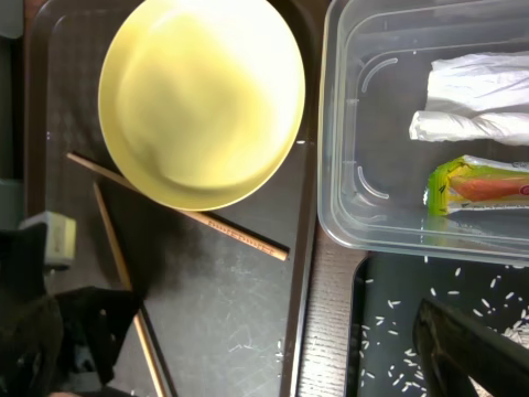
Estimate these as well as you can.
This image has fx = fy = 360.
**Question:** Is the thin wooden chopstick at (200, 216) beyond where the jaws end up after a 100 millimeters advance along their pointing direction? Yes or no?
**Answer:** yes

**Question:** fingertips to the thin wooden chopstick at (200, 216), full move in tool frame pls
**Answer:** 31 millimeters left, 78 millimeters down, 213 millimeters forward

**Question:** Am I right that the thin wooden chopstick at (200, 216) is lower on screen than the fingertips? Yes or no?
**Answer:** no

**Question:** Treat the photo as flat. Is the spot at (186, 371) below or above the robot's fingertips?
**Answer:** below

